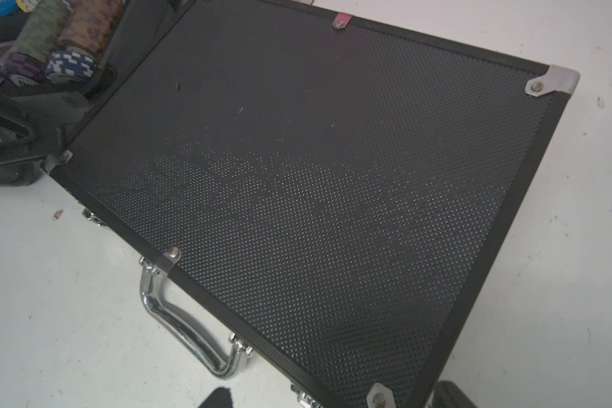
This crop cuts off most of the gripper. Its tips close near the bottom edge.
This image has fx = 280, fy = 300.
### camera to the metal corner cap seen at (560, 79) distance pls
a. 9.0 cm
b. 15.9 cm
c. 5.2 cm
b. 15.9 cm

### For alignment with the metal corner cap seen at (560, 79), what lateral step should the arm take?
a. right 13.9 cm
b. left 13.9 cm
a. right 13.9 cm

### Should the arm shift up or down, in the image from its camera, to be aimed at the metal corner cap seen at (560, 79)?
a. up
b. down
a. up

